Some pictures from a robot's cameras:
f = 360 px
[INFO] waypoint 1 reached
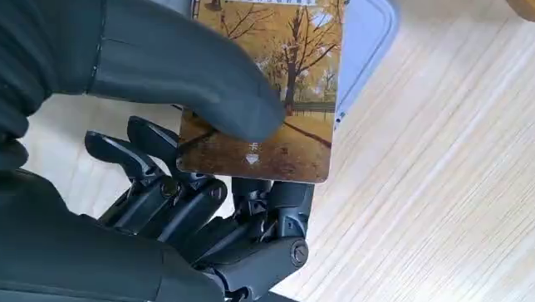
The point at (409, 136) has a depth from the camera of 204 millimeters.
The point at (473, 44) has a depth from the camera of 190 millimeters.
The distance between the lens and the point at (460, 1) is 181 millimeters.
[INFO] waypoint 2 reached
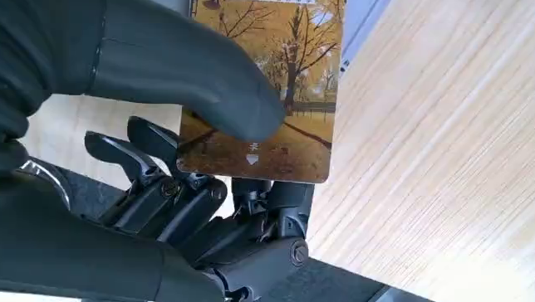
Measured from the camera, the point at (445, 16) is 178 millimeters away.
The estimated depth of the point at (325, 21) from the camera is 118 millimeters.
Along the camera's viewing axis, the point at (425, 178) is 224 millimeters out.
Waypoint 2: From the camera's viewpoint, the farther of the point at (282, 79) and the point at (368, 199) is the point at (368, 199).
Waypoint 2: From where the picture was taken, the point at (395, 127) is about 204 millimeters away.
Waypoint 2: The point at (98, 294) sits 72 millimeters from the camera.
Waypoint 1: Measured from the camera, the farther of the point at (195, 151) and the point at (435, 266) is the point at (435, 266).
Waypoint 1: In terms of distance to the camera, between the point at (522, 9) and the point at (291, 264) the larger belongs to the point at (522, 9).
